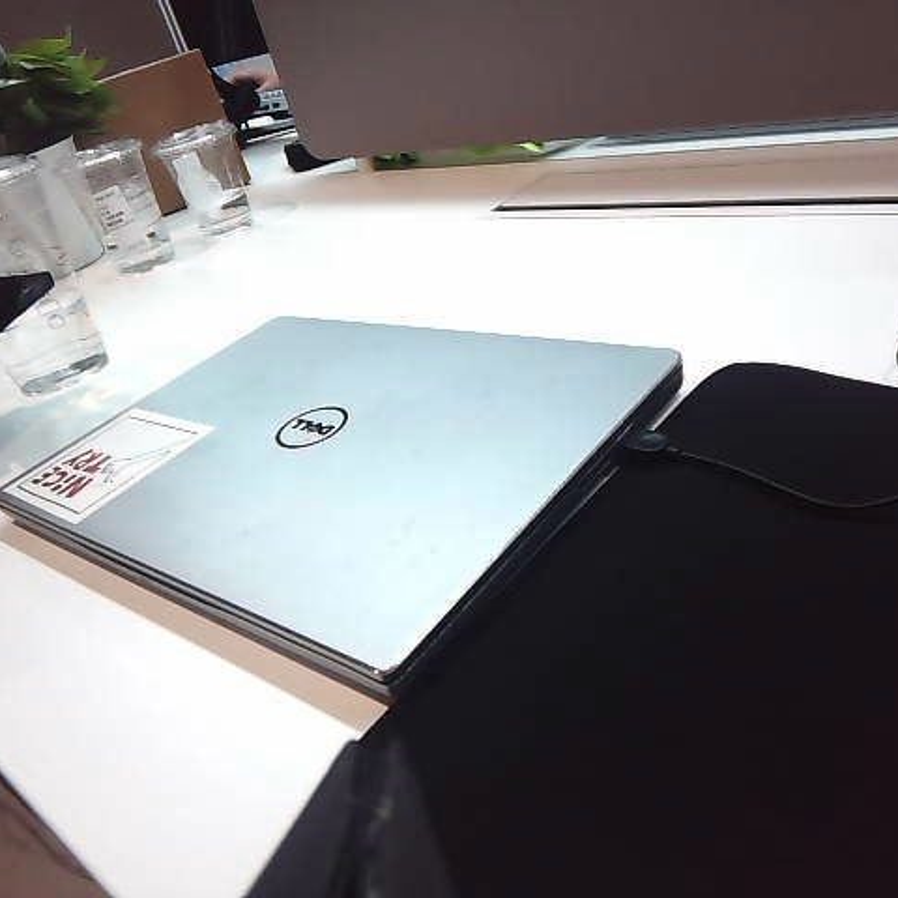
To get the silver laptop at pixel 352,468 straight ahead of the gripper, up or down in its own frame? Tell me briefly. You'd move down.
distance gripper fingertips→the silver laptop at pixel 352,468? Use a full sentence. Measured from the fingertips, the silver laptop at pixel 352,468 is 310 mm away.
